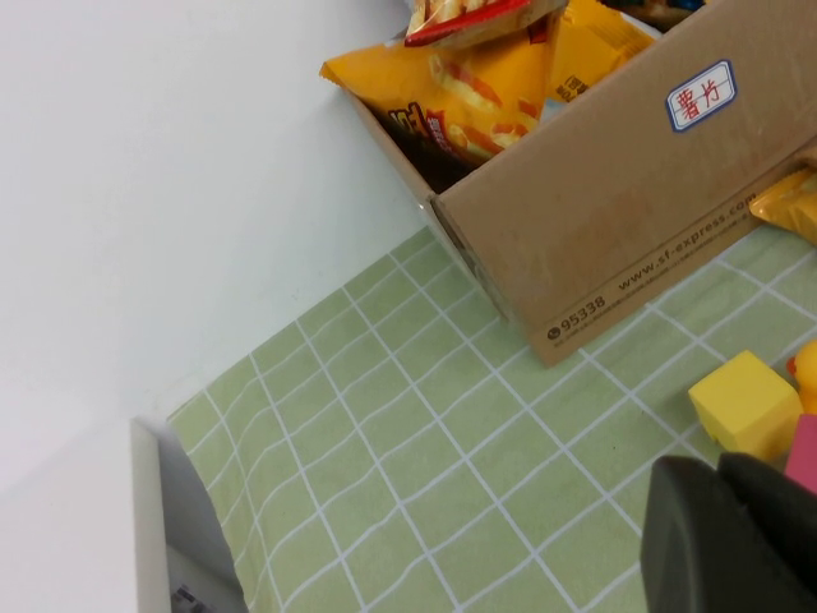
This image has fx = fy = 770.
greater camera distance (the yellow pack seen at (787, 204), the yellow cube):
The yellow pack
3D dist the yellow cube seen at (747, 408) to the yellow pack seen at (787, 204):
0.15 m
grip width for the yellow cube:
0.05 m
